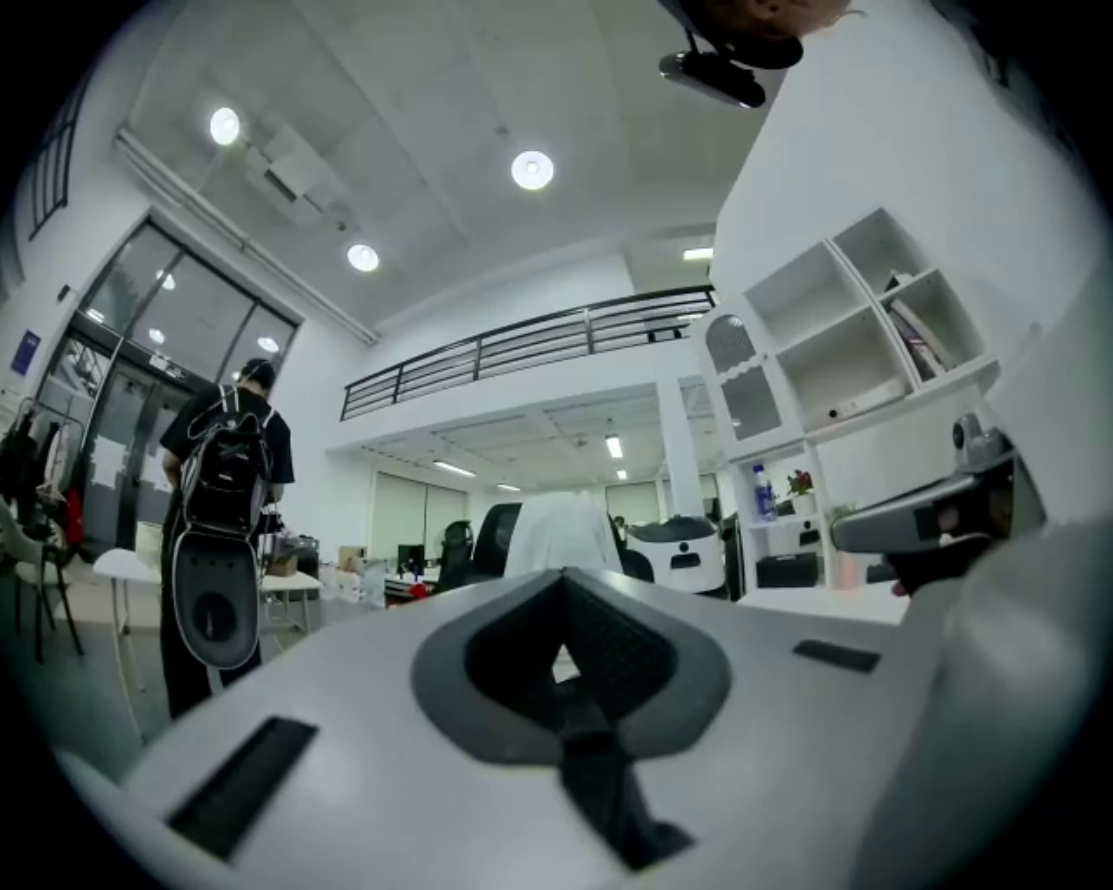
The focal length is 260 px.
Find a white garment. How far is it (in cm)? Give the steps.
Pixel: (562, 529)
Edge pixels: (514, 535), (611, 532)
Apparent size = sqrt((611 - 514)^2 + (535 - 532)^2) = 97 px
Physical size ≈ 22.3 cm
Distance = focal length * physical size / apparent size = 260 * 22.3 / 97 = 59.8 cm
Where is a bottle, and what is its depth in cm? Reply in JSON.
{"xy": [762, 489], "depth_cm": 81.6}
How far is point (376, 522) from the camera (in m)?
4.108
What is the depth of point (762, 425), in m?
0.813
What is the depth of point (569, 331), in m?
3.251
